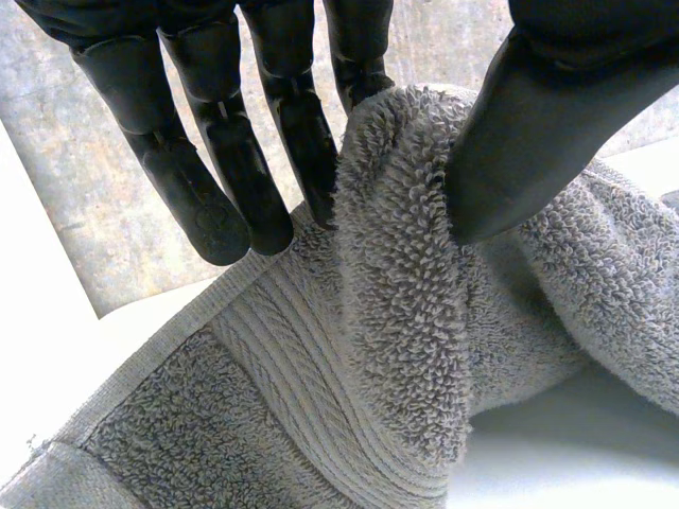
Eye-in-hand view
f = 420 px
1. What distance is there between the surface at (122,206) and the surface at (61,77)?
About 181 millimeters.
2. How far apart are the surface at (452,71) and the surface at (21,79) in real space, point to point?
I'd say 608 millimeters.
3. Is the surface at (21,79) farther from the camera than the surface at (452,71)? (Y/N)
N
